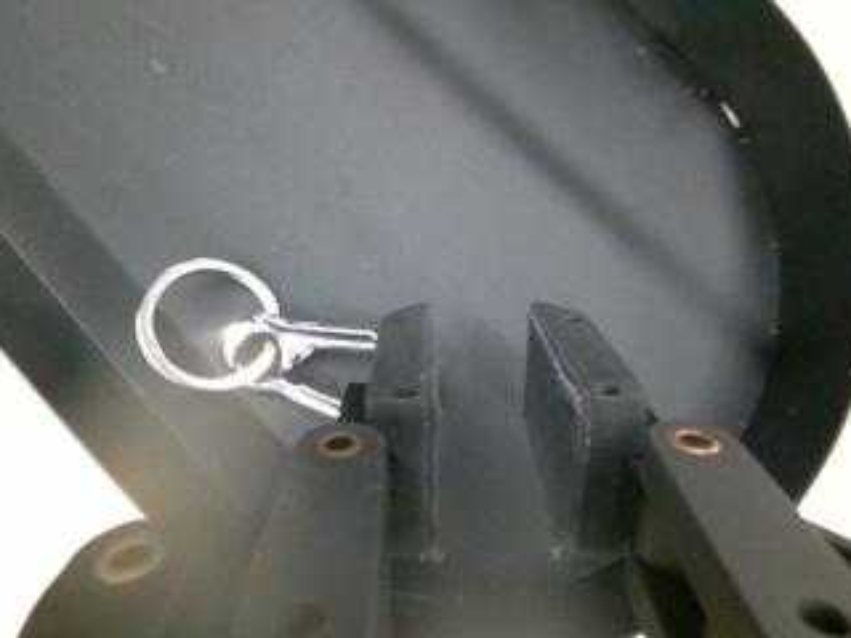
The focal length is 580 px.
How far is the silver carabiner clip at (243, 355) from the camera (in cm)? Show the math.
Physical span ≈ 2.5 cm
Edge pixels: (227, 389), (273, 293)
Span in the image = √((273 - 227)² + (389 - 293)²) = 106 px
Depth = focal length × physical span / span in the image = 580 × 2.5 / 106 = 13.7 cm
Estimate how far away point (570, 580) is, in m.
0.111
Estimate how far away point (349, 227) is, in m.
0.139
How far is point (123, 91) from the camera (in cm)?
14.3
